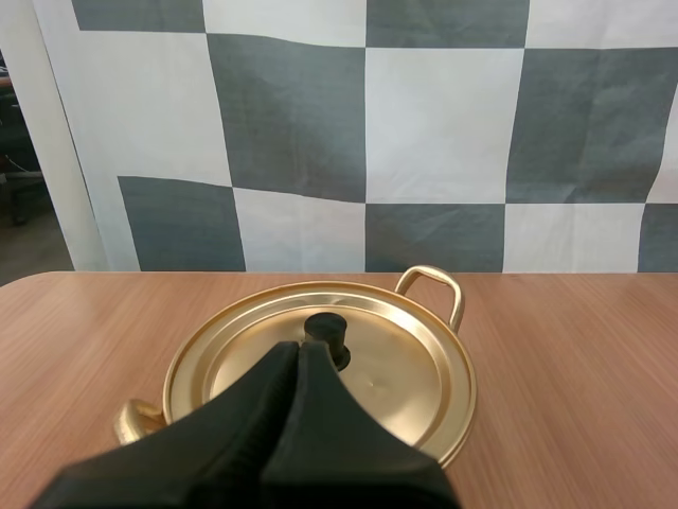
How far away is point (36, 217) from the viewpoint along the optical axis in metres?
2.438

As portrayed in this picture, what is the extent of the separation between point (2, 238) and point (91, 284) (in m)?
2.377

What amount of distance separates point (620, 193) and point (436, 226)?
20.3 cm

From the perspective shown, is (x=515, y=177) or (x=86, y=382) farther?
(x=515, y=177)

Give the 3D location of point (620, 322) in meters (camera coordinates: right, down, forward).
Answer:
(0.256, 0.065, 0.381)

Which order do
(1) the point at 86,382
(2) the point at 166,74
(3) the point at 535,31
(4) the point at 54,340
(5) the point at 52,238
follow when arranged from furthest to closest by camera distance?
(5) the point at 52,238
(2) the point at 166,74
(3) the point at 535,31
(4) the point at 54,340
(1) the point at 86,382

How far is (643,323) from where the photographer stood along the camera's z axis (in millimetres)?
381

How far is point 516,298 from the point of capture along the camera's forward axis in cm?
41.8

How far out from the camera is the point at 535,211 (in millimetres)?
455

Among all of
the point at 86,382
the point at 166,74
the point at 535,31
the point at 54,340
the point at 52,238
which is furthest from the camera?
the point at 52,238

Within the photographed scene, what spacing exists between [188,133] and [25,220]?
261.9 cm

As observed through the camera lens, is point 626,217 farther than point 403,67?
Yes

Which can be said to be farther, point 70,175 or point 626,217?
point 70,175

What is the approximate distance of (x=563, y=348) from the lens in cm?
35.0

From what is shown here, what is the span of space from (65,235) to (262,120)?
0.988ft

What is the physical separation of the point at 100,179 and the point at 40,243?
2.102m

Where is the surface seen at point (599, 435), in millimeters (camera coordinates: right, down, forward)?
(168, 121, 272)

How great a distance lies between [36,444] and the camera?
268 millimetres

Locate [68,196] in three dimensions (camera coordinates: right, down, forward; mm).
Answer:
(-342, -70, 502)

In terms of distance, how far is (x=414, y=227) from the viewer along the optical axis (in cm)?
45.5

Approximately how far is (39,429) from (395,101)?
40.6cm

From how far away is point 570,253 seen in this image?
0.464 m

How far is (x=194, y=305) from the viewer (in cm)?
40.9
